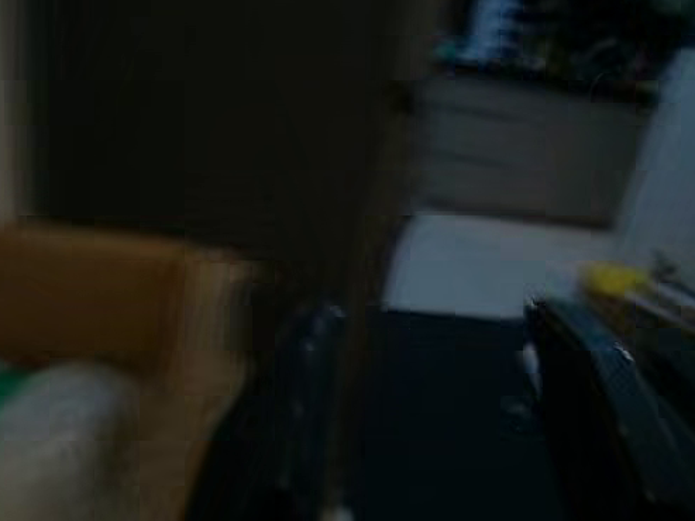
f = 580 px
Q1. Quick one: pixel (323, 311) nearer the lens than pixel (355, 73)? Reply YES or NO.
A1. YES.

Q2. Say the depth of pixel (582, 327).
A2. About 8.6 cm.

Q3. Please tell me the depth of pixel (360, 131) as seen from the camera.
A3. Roughly 85.1 cm from the viewpoint.

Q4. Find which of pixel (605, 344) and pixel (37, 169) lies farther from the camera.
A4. Pixel (37, 169) sits farther back.

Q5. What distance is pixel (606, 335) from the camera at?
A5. That's 8.5 cm.

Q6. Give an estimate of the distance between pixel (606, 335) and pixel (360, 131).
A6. Close to 79.3 cm.

